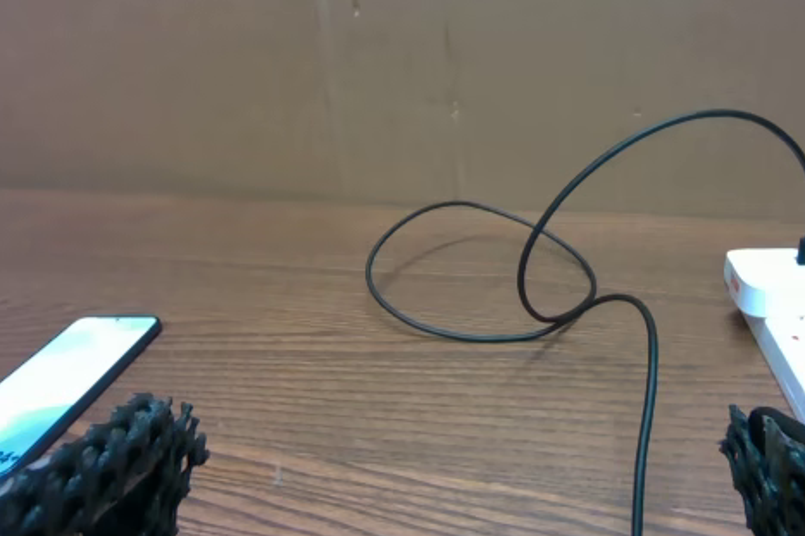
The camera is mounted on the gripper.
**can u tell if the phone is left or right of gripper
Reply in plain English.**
My answer: left.

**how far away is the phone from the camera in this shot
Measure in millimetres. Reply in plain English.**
The phone sits about 354mm away.

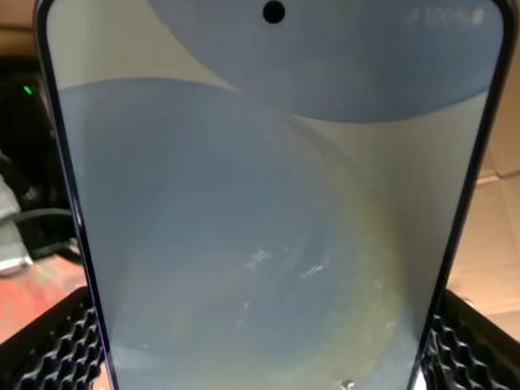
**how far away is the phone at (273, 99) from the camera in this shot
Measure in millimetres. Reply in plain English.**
The phone sits about 68mm away.

